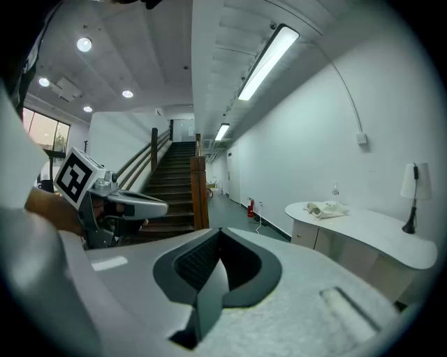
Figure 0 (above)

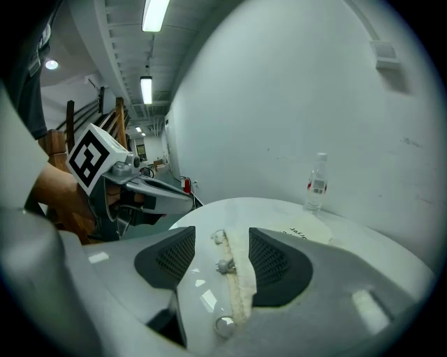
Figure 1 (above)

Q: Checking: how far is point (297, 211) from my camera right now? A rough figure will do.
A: about 1 foot
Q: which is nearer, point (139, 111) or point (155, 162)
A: point (139, 111)
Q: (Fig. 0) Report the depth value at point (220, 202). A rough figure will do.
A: about 12 feet
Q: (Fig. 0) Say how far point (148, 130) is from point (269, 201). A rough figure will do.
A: about 12 feet
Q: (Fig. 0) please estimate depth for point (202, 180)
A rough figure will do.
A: about 4 feet
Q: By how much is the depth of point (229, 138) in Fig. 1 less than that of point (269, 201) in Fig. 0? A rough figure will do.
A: 4 feet
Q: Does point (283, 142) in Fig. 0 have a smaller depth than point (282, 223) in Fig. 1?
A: no
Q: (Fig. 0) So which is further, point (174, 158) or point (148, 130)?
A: point (174, 158)
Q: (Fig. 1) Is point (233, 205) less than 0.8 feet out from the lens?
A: no
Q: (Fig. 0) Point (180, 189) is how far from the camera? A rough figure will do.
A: about 7 feet
